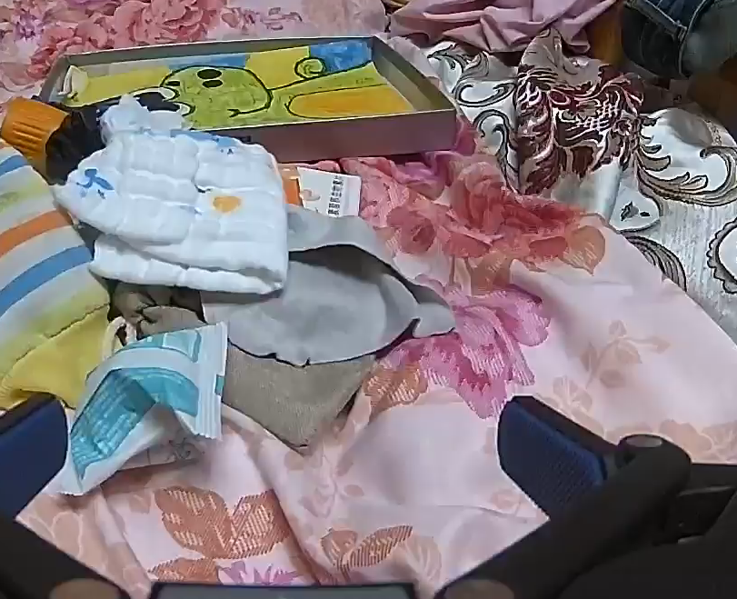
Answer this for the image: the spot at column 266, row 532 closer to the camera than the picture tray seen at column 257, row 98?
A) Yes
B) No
A
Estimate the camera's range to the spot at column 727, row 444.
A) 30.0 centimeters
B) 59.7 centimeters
A
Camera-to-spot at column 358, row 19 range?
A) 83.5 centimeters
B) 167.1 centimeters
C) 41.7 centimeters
A
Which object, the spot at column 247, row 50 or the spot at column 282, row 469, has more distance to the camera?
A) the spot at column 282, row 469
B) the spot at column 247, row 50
B
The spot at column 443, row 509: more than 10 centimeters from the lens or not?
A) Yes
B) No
A
